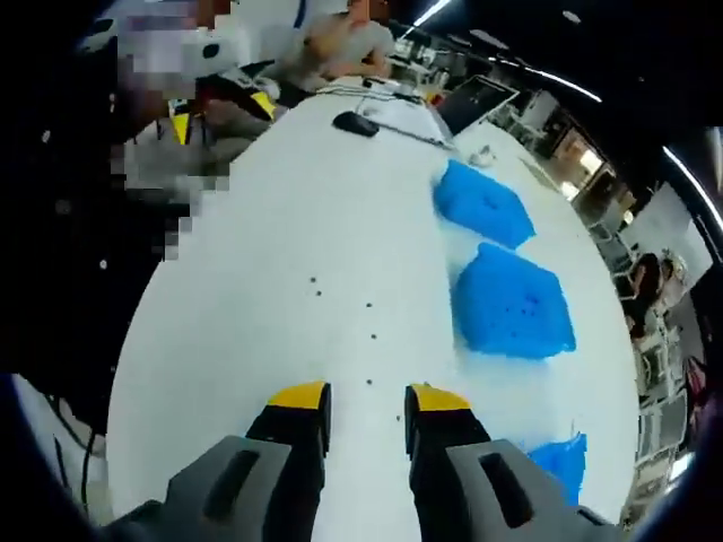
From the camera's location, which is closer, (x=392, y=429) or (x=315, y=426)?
(x=315, y=426)

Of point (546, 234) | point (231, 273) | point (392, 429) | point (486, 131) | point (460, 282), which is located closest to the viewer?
point (392, 429)

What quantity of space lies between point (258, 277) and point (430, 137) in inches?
21.04

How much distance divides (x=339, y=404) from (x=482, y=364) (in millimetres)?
162

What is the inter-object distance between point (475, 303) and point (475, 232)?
162 millimetres

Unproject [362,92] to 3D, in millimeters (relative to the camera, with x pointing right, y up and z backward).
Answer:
(-14, 634, -659)

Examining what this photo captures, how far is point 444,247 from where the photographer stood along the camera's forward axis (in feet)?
1.02

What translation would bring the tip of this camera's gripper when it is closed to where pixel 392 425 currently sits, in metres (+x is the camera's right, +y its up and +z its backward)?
(0.011, -0.074, -0.046)

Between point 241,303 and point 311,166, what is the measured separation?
0.762 ft

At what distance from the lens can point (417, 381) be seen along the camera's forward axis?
202mm

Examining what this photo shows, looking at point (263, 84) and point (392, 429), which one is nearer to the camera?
point (392, 429)

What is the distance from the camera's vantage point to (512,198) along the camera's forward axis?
387 millimetres

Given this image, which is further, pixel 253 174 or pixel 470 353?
pixel 253 174

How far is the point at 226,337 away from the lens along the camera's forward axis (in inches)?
6.84

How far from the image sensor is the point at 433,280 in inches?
10.71

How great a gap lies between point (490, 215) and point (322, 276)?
265 millimetres

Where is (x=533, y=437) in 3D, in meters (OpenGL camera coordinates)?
(0.210, -0.206, -0.190)

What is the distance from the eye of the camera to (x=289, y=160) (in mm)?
324

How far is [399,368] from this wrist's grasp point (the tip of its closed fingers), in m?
0.08

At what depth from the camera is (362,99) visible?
0.60m

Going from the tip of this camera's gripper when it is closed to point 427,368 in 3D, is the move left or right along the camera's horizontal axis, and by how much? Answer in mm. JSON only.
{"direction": "right", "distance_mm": 47}

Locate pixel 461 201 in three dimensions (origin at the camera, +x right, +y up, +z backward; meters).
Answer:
(0.137, 0.104, -0.316)

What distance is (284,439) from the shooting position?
0.06 meters

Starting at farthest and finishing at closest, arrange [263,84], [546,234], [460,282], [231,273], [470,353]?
1. [263,84]
2. [546,234]
3. [460,282]
4. [470,353]
5. [231,273]

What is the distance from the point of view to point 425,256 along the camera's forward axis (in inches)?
11.36

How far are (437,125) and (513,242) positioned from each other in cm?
45.2

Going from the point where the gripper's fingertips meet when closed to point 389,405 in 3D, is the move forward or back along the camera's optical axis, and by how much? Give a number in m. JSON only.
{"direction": "forward", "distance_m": 0.056}
